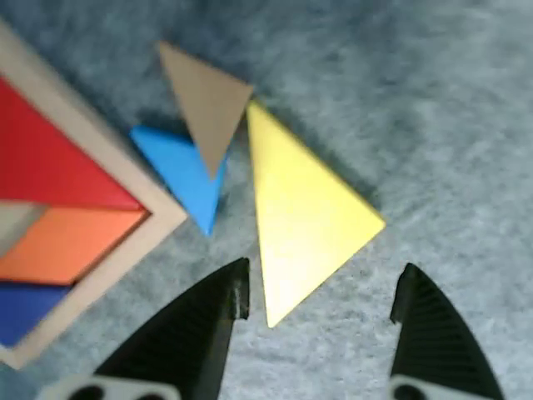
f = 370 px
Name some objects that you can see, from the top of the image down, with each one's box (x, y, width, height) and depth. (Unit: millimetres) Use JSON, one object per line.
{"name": "wooden puzzle tray", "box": [0, 20, 187, 348], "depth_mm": 144}
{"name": "brown triangle block", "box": [159, 42, 93, 136], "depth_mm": 125}
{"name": "red triangle block", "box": [0, 78, 142, 132], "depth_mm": 135}
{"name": "yellow triangle block", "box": [247, 102, 138, 226], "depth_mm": 144}
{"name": "blue triangle block", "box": [130, 126, 96, 109], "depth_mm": 135}
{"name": "orange parallelogram block", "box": [0, 208, 146, 77], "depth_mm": 148}
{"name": "blue triangle block", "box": [0, 282, 70, 65], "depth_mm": 160}

